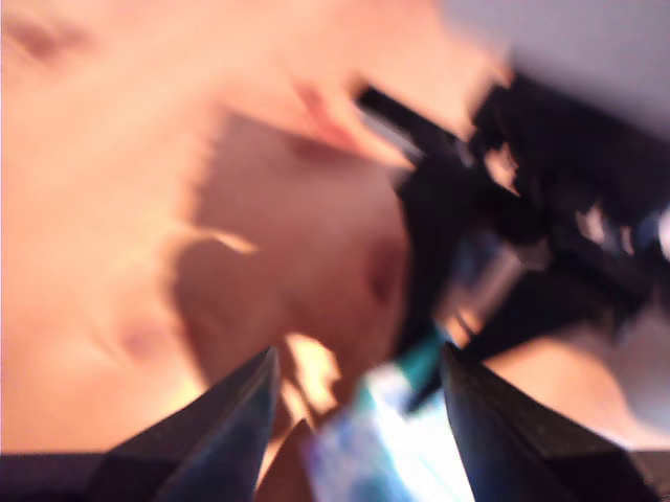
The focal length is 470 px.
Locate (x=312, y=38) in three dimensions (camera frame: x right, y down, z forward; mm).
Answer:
(-20, -128, 275)

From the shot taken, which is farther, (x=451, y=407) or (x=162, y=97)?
(x=162, y=97)

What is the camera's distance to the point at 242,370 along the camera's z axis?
11.4cm

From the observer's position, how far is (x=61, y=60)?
8.30 inches

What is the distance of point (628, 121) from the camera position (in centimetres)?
12.0

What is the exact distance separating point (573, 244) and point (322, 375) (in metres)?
0.110

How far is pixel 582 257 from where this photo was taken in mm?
133

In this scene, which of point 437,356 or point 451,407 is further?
point 437,356

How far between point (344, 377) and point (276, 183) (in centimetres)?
9.6

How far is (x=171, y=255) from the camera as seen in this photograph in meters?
0.193

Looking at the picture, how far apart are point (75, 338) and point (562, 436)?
15.9cm

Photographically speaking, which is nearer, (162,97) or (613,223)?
(613,223)

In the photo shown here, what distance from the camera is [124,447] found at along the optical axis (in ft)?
0.263

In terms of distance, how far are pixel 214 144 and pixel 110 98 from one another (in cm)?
4.8

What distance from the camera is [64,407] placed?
15.9 centimetres

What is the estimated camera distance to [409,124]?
18.0 cm

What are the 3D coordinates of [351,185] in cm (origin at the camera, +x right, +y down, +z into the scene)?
(0.2, -3.8, 24.2)

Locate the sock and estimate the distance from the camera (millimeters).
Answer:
[387, 445], 151 millimeters
